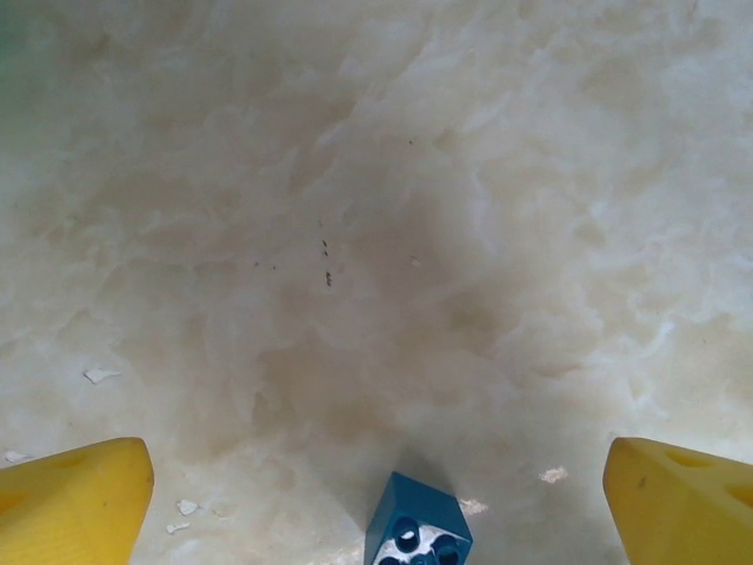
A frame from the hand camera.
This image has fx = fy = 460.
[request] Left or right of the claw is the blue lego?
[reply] right
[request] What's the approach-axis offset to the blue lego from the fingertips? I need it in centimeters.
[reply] 4.4
